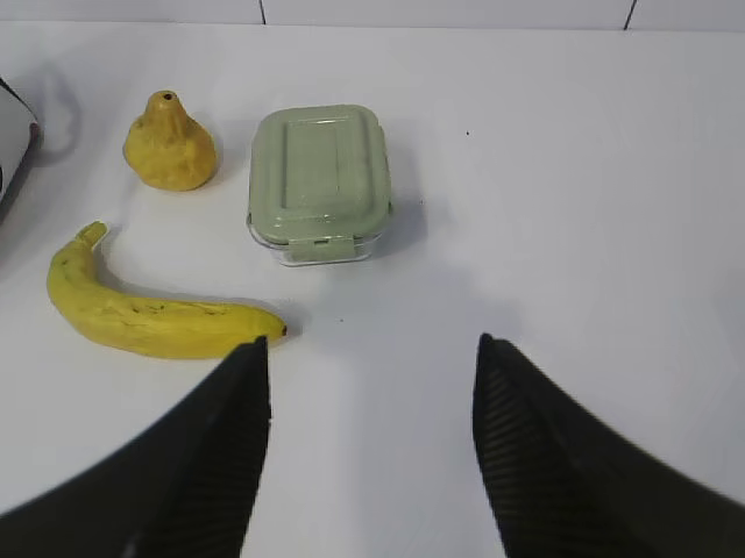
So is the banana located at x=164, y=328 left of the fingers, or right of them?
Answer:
left
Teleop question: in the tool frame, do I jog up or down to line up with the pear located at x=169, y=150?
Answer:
down
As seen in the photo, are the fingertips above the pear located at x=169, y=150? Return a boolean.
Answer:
false
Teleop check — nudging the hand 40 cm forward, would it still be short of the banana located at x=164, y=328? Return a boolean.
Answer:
false
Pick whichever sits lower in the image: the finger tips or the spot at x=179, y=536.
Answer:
the spot at x=179, y=536
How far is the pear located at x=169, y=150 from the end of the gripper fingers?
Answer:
15.8 in
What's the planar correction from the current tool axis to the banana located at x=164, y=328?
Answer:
left 5.3 in, down 5.2 in
